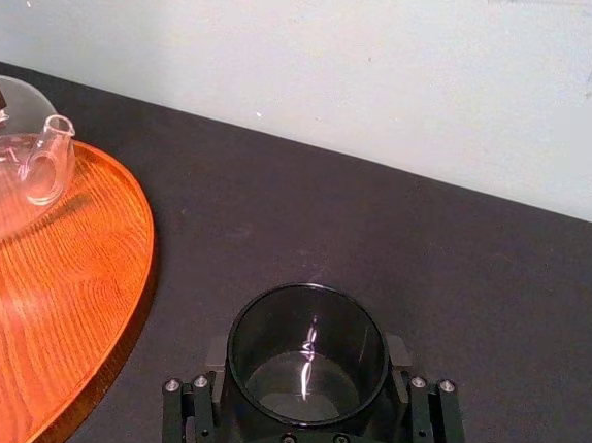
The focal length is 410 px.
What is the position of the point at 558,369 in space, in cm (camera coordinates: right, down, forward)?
(14.8, 8.4, 22.7)

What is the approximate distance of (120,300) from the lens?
24.4 centimetres

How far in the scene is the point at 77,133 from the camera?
0.401 m

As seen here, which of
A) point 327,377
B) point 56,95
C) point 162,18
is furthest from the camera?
point 56,95

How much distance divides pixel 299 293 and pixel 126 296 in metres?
0.121

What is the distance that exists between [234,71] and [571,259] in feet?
1.055

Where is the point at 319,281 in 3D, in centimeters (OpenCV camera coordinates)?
(1.5, 4.0, 26.8)

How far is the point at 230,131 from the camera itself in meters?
0.416

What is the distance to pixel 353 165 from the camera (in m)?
0.375

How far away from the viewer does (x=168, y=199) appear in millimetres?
328

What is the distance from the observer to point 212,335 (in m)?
0.234

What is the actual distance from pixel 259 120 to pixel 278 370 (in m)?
0.274

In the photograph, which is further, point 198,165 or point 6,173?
point 198,165

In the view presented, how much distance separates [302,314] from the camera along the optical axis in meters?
0.196

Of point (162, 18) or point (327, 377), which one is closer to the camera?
point (327, 377)

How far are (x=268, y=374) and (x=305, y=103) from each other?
255mm

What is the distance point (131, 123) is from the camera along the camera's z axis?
0.421 metres

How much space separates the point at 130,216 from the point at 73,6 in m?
0.271

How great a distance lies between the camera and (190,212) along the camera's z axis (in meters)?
0.317

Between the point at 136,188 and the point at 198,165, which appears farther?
the point at 198,165

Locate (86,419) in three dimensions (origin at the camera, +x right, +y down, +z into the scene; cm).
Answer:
(-10.3, 9.7, 19.4)

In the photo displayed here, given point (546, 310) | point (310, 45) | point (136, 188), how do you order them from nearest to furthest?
point (546, 310)
point (136, 188)
point (310, 45)

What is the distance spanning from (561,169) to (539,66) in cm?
8.4
